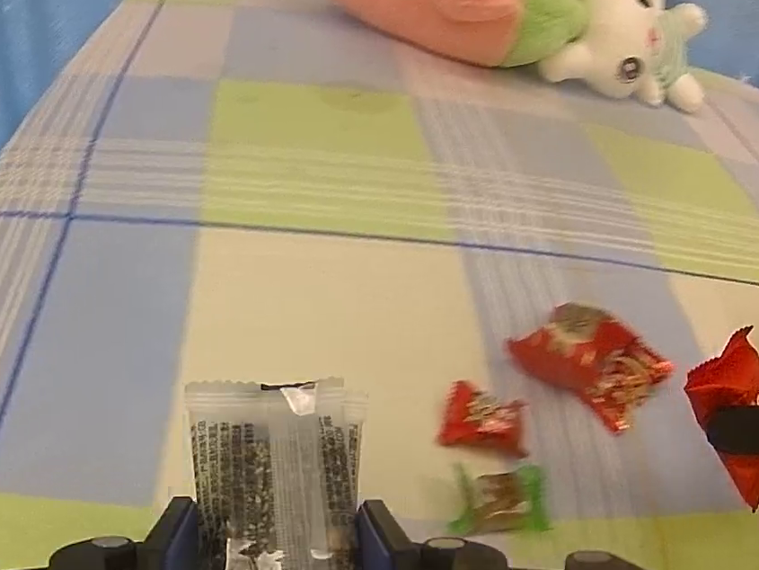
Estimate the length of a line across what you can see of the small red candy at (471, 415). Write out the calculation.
True size ≈ 3.5 cm
Edge pixels: (444, 412), (521, 423)
Apparent size = √((521 − 444)² + (423 − 412)²) = 78 px
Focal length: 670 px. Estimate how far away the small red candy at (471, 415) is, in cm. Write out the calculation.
Depth = focal length × true size / apparent size = 670 × 3.5 / 78 = 30.1 cm
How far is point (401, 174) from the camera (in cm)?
41.8
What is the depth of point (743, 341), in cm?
21.9
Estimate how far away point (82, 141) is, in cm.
41.8
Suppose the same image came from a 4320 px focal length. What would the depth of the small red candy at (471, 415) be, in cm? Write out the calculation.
Depth = focal length × true size / apparent size = 4320 × 3.5 / 78 = 193.8 cm
